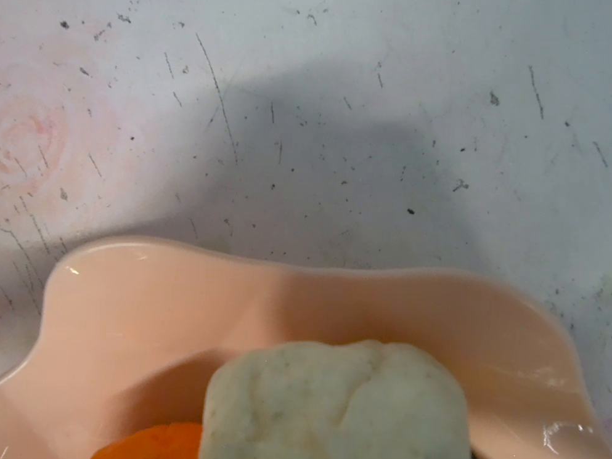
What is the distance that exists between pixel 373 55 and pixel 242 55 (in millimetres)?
52

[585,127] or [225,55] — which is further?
[225,55]

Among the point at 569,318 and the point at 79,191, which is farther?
the point at 79,191

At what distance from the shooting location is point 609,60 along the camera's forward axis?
0.476ft

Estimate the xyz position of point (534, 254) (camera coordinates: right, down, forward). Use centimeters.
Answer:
(8.6, 0.9, 15.0)

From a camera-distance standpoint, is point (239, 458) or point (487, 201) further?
point (487, 201)

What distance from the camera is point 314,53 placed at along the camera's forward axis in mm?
164

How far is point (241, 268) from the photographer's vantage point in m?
0.110

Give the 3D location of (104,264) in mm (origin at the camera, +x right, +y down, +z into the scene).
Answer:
(-49, 8, 105)

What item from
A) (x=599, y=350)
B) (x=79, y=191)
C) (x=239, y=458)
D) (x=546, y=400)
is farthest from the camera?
(x=79, y=191)

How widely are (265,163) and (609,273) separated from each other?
0.443 feet

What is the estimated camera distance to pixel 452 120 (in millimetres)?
155

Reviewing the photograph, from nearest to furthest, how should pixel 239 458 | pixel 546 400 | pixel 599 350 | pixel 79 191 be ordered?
pixel 239 458 → pixel 546 400 → pixel 599 350 → pixel 79 191

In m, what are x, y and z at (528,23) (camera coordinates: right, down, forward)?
(0.083, -0.071, 0.150)

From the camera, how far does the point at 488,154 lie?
0.153 m

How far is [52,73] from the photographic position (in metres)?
0.184

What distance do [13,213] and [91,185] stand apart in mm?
38

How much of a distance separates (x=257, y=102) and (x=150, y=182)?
54mm

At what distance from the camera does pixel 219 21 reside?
171 mm

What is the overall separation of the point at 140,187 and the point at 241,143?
46mm

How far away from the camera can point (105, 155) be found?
0.180 metres

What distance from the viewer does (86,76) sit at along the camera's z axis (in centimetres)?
18.1

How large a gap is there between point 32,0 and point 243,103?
0.334 feet
